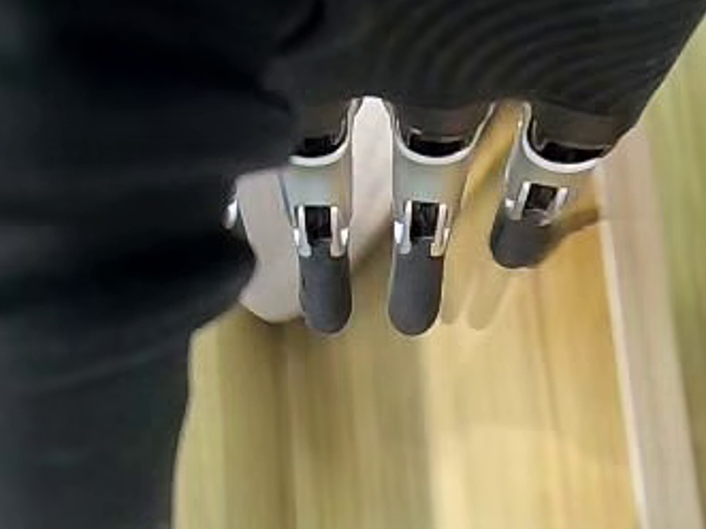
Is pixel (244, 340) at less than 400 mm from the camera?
yes
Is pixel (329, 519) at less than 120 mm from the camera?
no
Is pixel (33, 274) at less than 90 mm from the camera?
yes
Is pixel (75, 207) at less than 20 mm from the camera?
no
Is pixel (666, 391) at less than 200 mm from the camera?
yes
